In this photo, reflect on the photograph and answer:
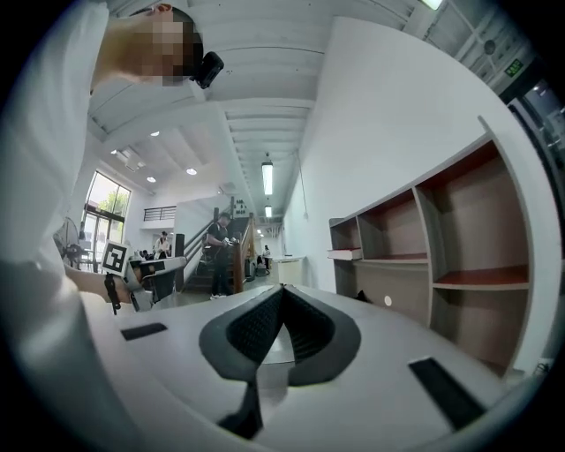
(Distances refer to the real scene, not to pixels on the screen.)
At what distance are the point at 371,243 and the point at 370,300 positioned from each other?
0.373m

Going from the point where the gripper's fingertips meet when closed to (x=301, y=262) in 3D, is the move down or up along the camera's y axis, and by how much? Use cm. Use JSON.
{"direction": "down", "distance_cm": 52.6}

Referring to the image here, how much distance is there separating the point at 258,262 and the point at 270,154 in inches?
141.72

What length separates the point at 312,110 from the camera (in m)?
1.376

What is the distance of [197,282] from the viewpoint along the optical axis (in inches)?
112.99

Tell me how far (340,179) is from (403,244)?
69.8 cm

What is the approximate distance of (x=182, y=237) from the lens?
9.367 feet

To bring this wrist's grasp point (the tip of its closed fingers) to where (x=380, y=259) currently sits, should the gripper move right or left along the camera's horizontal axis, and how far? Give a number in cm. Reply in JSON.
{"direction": "right", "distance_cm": 37.5}

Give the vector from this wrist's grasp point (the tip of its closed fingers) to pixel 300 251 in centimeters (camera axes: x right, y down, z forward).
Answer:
(35.4, 53.0, 250.6)

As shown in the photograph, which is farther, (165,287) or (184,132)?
(184,132)

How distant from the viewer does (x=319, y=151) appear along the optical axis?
4.436 ft

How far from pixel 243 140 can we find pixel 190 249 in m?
3.219

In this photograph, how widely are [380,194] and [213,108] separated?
1838mm

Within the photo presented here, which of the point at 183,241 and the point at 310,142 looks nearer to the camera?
the point at 310,142

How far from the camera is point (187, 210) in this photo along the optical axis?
3420 millimetres

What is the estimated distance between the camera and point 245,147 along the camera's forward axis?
2.228m

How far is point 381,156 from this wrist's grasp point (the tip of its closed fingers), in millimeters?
749

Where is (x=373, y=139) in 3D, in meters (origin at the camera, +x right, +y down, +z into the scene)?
(0.478, -0.434, 0.556)

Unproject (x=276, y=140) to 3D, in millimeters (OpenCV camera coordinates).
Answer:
(-113, -1415, 2103)

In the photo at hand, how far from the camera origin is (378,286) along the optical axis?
22.38 inches

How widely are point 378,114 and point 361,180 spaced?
383 millimetres

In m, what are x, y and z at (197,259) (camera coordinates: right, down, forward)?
(-2.559, 1.104, 3.487)

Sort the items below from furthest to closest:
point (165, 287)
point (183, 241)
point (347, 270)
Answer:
point (183, 241) > point (347, 270) > point (165, 287)

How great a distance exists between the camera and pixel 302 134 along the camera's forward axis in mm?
1975

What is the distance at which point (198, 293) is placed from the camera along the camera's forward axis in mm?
2558

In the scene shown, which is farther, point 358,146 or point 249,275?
point 249,275

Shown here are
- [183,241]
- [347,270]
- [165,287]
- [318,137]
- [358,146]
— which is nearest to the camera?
[165,287]
